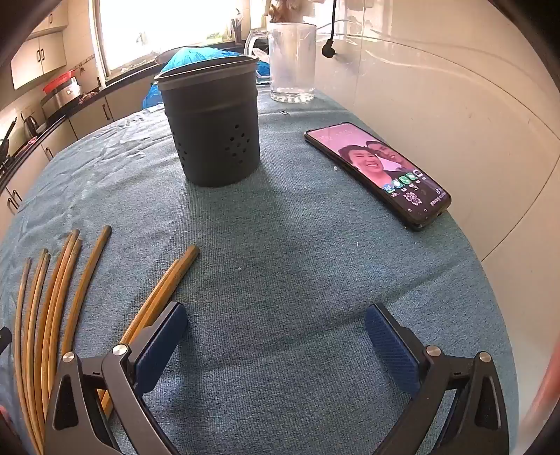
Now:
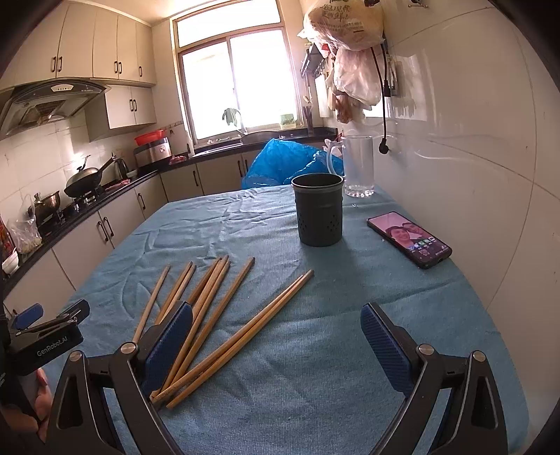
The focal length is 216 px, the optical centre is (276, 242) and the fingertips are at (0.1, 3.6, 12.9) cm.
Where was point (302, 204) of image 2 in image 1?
[175, 110]
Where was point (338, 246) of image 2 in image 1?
[253, 182]
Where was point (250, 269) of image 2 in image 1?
[102, 251]
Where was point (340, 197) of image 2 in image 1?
[250, 91]
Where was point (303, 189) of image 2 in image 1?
[174, 81]
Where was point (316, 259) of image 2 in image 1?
[208, 216]
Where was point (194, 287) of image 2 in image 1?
[44, 301]
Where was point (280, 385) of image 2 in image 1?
out of view
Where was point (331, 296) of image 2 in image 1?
[234, 313]
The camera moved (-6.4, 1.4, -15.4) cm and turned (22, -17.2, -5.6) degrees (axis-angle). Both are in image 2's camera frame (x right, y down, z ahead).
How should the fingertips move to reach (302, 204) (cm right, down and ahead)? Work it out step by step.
Match in image 1: (175, 110)
Lens distortion: too large to triangulate
Depth by eye ≈ 31.5 cm
Right of the camera ≈ 4.0 cm
Down from the camera ≈ -5.7 cm
Offset = (right, down, depth) - fingertips = (4.0, -5.7, 31.5) - (0.1, 3.6, 12.9) = (3.9, -9.3, 18.6) cm
If I closed now, would that point be between the fingertips? no
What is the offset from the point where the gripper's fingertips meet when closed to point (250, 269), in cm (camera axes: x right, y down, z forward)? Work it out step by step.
Match in image 1: (102, 251)
Lens distortion: too large to triangulate
Depth by eye ≈ 31.7 cm
Right of the camera = (x - centre x) × depth / focal length = (250 - 276) × 31.7 / 216 = -3.8 cm
Down from the camera = (y - centre y) × depth / focal length = (269 - 242) × 31.7 / 216 = 4.0 cm
Offset = (right, down, depth) - fingertips = (-3.8, 4.0, 31.7) - (0.1, 3.6, 12.9) = (-3.9, 0.4, 18.8) cm
If I closed now, would that point be between the fingertips? no
